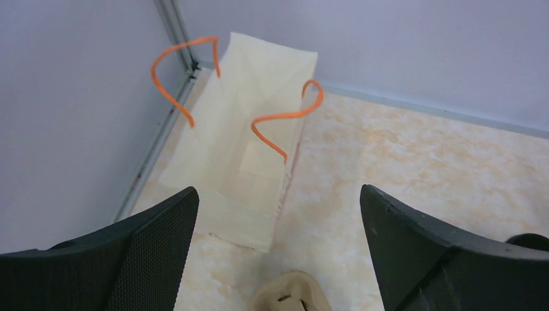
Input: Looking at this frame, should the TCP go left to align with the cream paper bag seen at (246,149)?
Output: yes
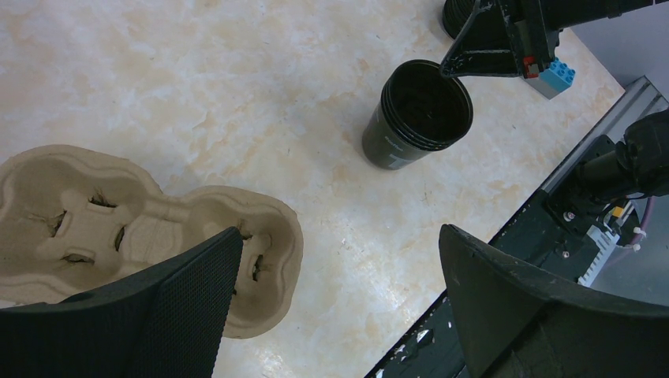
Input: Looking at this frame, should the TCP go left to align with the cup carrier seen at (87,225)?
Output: yes
